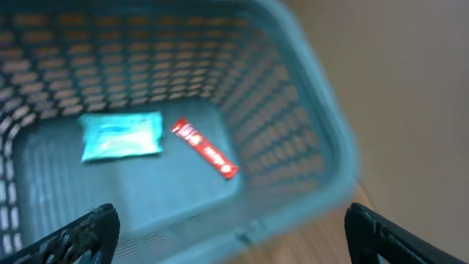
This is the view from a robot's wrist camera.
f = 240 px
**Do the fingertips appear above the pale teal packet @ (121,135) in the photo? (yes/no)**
No.

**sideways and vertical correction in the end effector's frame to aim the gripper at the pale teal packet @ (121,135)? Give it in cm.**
It's 19.8 cm to the left and 11.4 cm down.

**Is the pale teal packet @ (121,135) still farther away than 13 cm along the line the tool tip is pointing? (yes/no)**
yes

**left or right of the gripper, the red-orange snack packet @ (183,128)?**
Left for the red-orange snack packet @ (183,128).

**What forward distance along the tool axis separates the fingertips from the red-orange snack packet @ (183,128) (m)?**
That'd be 0.365 m.

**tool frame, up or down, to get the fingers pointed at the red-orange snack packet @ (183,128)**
It's down in the gripper's frame.

